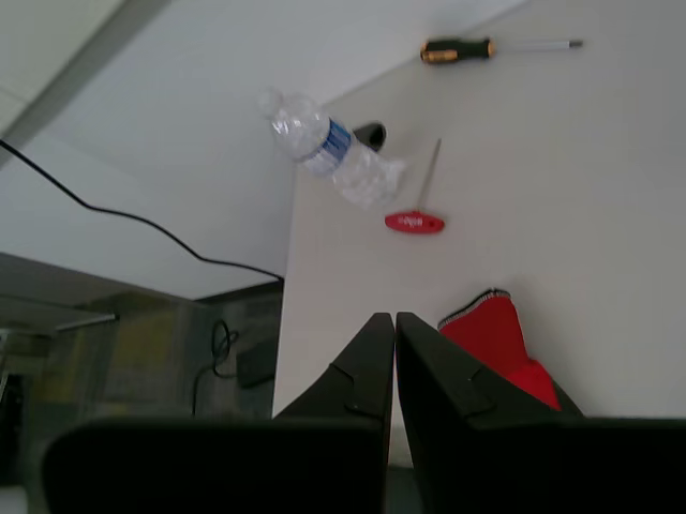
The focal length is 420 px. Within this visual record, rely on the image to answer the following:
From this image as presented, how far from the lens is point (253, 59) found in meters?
0.584

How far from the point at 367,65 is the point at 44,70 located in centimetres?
41.6

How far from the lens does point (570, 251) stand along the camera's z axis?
366 mm

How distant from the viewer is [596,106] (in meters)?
0.395

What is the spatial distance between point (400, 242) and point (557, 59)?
0.256 metres

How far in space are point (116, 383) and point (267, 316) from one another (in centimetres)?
112.4

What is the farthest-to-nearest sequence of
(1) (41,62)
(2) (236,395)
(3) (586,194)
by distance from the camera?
(2) (236,395) > (1) (41,62) > (3) (586,194)

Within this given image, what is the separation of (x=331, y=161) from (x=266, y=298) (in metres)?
1.272

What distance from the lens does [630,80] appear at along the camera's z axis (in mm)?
382

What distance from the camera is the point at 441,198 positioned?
0.472 metres

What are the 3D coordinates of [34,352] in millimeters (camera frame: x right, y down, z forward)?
(-2078, 619, 2698)

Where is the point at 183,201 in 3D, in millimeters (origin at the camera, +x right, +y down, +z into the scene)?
(-372, -123, 915)

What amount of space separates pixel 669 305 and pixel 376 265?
28.0 cm

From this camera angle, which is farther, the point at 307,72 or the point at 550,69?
the point at 307,72

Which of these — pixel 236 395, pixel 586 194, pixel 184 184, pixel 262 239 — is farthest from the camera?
pixel 236 395

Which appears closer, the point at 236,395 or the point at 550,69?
the point at 550,69

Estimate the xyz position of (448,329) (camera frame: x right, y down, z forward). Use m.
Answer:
(0.092, 0.069, 0.405)

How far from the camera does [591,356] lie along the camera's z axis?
1.092 feet

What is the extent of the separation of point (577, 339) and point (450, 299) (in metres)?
0.121

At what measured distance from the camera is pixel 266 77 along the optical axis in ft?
2.016

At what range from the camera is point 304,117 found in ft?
1.442

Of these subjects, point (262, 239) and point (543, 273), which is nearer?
point (543, 273)

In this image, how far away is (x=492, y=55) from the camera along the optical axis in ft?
1.619
